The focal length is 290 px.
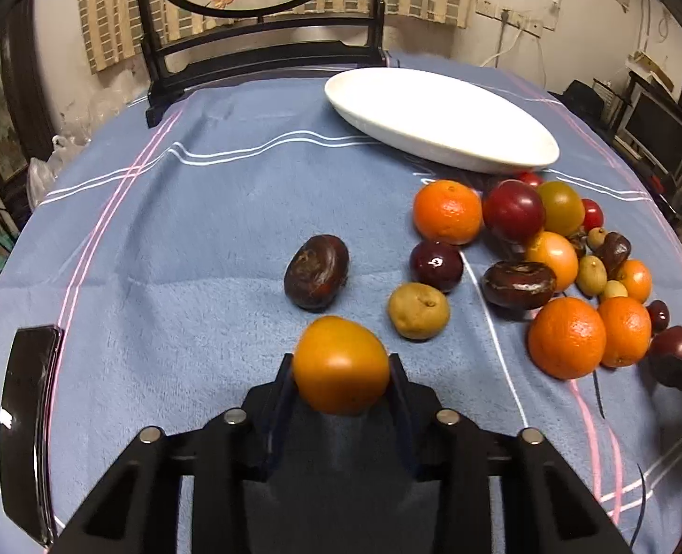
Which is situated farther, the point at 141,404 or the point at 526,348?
the point at 526,348

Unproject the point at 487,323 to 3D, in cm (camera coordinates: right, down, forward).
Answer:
(7.8, 2.4, 13.7)

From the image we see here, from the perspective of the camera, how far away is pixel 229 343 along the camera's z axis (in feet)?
0.421

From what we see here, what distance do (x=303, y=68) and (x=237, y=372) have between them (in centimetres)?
48.8

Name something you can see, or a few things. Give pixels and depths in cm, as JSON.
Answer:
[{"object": "dark brown fruit", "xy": [317, 278], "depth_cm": 12.9}, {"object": "smooth orange fruit", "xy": [341, 363], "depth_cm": 9.2}]

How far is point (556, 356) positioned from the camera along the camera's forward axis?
0.329 feet

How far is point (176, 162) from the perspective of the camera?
21.3 centimetres

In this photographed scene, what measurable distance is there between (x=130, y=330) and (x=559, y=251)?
0.244m

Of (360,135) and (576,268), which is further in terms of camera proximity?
(360,135)

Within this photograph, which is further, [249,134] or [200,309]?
[249,134]

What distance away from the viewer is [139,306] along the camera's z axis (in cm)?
13.2

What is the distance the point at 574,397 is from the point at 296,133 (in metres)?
0.287

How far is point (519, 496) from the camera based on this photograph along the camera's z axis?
0.047 metres

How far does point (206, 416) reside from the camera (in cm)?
10.7

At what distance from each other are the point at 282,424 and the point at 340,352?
3.1 cm

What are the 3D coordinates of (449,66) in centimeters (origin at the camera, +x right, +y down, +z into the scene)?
(23.8, -46.9, 47.8)

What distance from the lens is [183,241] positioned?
16.5 centimetres

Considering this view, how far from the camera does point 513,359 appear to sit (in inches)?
4.93
